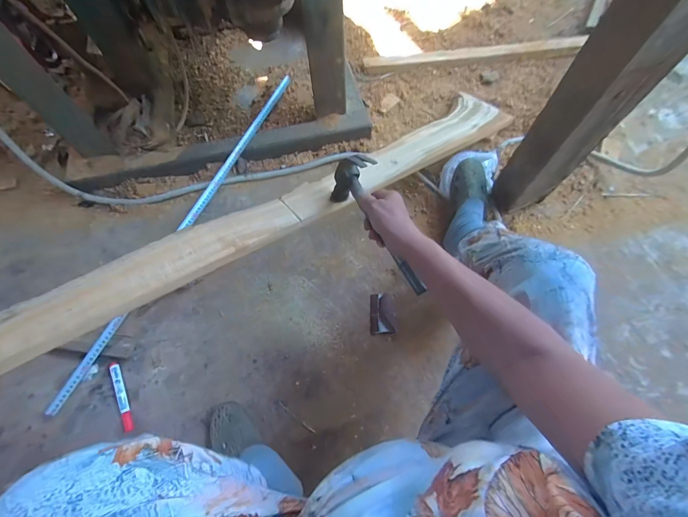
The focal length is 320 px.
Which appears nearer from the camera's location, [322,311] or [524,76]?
[322,311]

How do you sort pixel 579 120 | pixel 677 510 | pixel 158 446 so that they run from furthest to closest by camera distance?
pixel 579 120, pixel 158 446, pixel 677 510

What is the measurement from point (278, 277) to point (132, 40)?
2.450ft

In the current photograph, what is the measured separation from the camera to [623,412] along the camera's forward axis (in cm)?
26.0

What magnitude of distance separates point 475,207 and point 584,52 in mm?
328

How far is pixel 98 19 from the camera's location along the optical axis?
85.1cm

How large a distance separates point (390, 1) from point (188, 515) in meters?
1.651

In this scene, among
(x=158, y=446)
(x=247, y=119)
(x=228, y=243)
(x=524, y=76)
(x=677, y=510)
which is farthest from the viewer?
(x=524, y=76)

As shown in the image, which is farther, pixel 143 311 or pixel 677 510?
pixel 143 311

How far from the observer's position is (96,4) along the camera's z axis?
2.693 ft

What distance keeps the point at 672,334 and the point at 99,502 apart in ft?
3.549

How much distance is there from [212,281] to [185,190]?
0.300 metres

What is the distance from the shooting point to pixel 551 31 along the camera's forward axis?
1209 mm

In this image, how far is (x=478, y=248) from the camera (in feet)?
1.860

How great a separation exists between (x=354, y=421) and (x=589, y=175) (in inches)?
36.11

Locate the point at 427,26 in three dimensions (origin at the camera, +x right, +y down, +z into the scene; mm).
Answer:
(324, -905, 1263)

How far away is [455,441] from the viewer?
1.243 feet

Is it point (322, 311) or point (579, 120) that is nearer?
point (579, 120)

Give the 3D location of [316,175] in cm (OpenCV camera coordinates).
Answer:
(-8.0, -23.9, 93.6)

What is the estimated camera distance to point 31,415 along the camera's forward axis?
0.683m

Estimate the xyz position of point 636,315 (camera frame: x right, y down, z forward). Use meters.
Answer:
(0.690, 0.136, 0.765)

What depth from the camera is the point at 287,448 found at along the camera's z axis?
2.101ft

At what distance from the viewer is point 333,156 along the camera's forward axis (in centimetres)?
94.1
